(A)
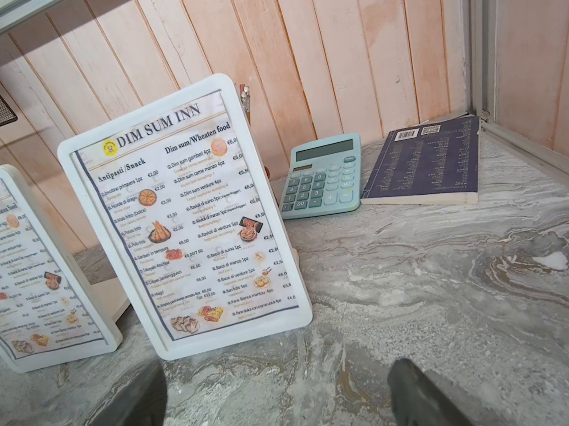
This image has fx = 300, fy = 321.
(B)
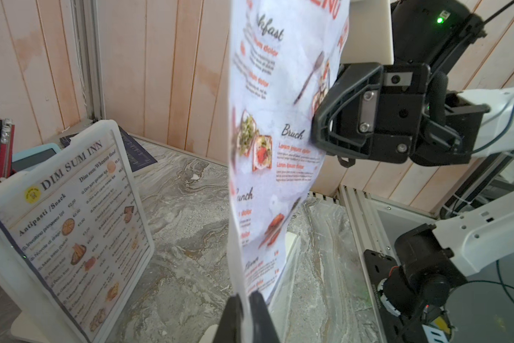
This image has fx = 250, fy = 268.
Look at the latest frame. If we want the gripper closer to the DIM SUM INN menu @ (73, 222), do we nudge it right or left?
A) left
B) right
A
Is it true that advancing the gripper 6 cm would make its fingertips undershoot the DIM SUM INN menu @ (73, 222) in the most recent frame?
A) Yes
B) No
A
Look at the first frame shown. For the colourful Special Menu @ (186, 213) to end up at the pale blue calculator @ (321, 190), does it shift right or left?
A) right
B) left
A
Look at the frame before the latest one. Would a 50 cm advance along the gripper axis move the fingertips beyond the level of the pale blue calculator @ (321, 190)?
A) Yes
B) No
A
